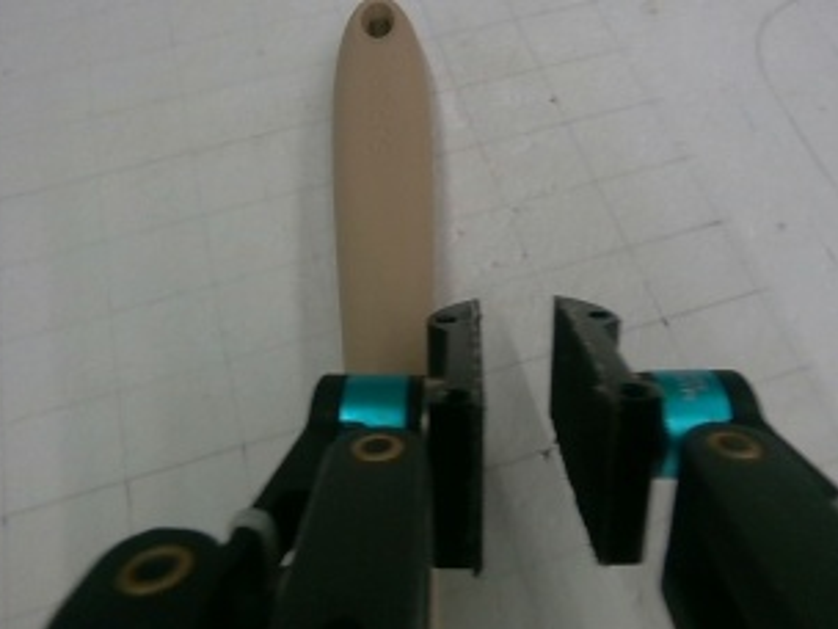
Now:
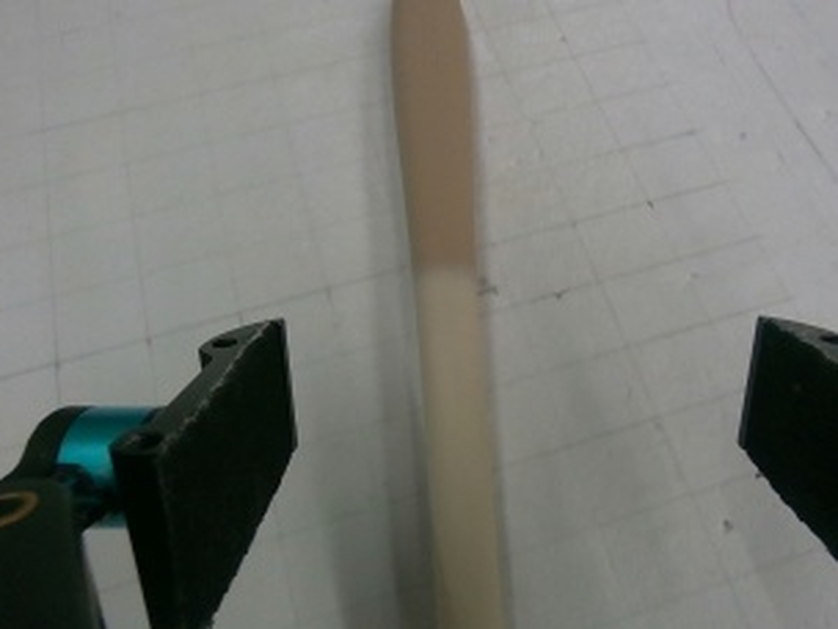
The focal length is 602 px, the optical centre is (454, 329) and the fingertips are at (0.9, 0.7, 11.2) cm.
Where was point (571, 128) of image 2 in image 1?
[564, 218]
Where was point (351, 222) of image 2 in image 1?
[280, 348]
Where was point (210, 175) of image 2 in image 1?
[104, 285]
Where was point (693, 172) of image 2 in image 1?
[719, 277]
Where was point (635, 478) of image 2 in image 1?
out of view
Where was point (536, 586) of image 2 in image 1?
out of view
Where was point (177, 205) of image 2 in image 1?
[59, 326]
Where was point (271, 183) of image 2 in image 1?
[180, 296]
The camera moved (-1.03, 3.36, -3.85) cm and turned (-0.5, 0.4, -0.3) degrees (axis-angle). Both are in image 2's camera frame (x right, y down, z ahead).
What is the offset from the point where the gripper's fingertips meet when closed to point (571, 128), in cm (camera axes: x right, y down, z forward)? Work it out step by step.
Match in image 1: (564, 218)
Lens distortion: small
Corrected for the turn = (564, 218) rotated by (0.5, -0.4, 0.3) degrees = (560, 213)
Disparity in y = 213 - 128 = 85 px
Pixels from centre = 213 - 329 = -116 px
Depth = (focal length · move down - pixels from centre · move ahead) / disparity = (602 · 3.36 - (-116) · (-3.85)) / 85 = (2022.72 - 446.6) / 85 = 1576.12 / 85 = 18.5 cm
Right of the camera = (x - centre x) · depth / focal length = (571 - 454) · 18.5 / 602 = 3.6 cm
Down from the camera = (y - centre y) · depth / focal length = (128 - 329) · 18.5 / 602 = -6.2 cm
From the fingertips = (right, down, depth) - fingertips = (3.6, -6.2, 18.5) - (0.9, 0.7, 11.2) = (2.7, -6.9, 7.3) cm
Between the fingers? no
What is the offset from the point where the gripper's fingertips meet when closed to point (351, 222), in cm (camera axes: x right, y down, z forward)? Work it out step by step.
Match in image 1: (280, 348)
Lens distortion: small
Corrected for the turn = (280, 348) rotated by (0.5, -0.4, 0.3) degrees = (275, 342)
Disparity in y = 342 - 222 = 120 px
Pixels from centre = 342 - 329 = 13 px
Depth = (focal length · move down - pixels from centre · move ahead) / disparity = (602 · 3.36 - 13 · (-3.85)) / 120 = (2022.72 - (-50.05)) / 120 = 2072.77 / 120 = 17.3 cm
Right of the camera = (x - centre x) · depth / focal length = (351 - 454) · 17.3 / 602 = -3.0 cm
Down from the camera = (y - centre y) · depth / focal length = (222 - 329) · 17.3 / 602 = -3.1 cm
From the fingertips = (right, down, depth) - fingertips = (-3.0, -3.1, 17.3) - (0.9, 0.7, 11.2) = (-3.9, -3.8, 6.1) cm
Between the fingers? no
